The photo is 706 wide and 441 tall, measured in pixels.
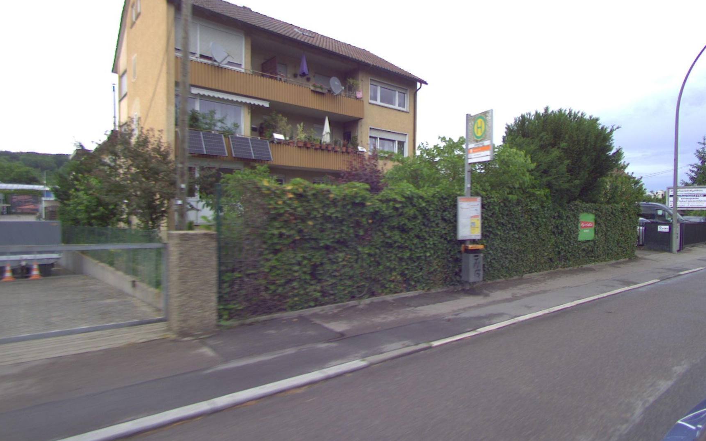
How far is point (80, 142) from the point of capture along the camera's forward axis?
1273cm

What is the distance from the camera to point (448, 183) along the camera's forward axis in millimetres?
9364

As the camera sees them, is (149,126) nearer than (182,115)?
No

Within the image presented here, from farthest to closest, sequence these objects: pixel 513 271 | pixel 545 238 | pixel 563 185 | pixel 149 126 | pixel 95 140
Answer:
1. pixel 149 126
2. pixel 95 140
3. pixel 563 185
4. pixel 545 238
5. pixel 513 271

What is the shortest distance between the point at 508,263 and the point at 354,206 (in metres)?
4.74

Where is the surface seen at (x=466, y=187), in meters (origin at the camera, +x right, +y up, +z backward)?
(2.74, 0.76, -9.80)

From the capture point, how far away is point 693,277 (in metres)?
10.9

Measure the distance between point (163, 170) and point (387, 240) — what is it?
346 inches

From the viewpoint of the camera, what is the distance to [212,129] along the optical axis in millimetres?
16723

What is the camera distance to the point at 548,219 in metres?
10.6

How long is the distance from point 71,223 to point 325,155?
14146mm

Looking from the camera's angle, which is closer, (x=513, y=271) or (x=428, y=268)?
(x=428, y=268)

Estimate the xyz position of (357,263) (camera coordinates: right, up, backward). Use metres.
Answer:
(0.08, -0.70, -6.83)

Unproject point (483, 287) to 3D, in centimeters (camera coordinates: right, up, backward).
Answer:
(267, -133, -831)

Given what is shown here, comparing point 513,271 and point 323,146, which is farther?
point 323,146

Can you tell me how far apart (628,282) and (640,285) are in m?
0.28

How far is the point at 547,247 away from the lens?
10.7 m

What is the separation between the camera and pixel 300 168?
2056cm

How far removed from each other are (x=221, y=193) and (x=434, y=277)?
443 centimetres

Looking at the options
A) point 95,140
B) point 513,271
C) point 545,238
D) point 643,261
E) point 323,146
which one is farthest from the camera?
point 323,146

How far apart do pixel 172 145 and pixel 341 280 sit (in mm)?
11772

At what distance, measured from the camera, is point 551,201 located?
1061cm

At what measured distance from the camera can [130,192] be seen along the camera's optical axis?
13746 millimetres
